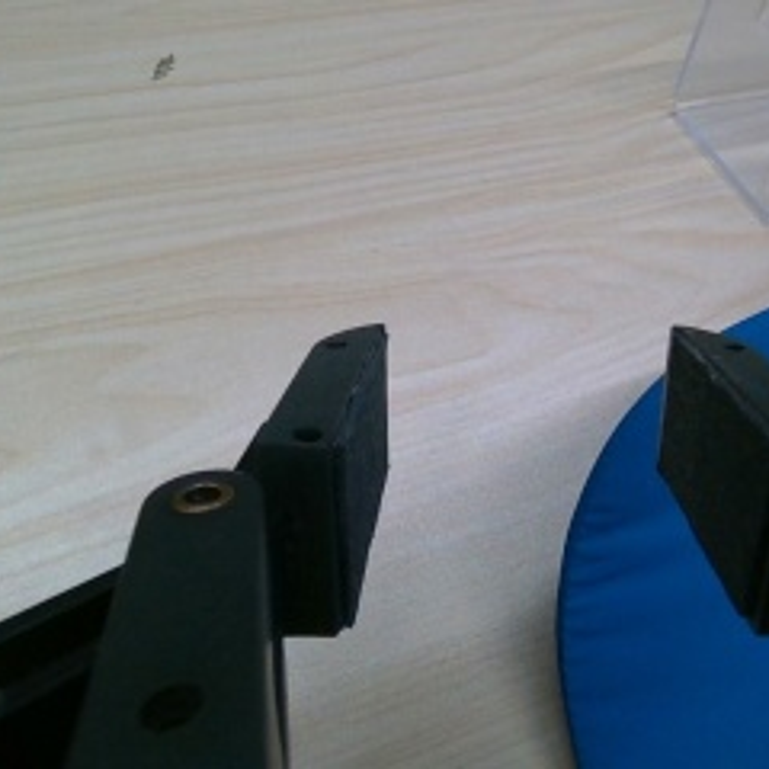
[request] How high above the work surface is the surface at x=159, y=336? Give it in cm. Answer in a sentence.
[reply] Relative to the work surface, the height of the surface at x=159, y=336 is 0.0 centimeters.
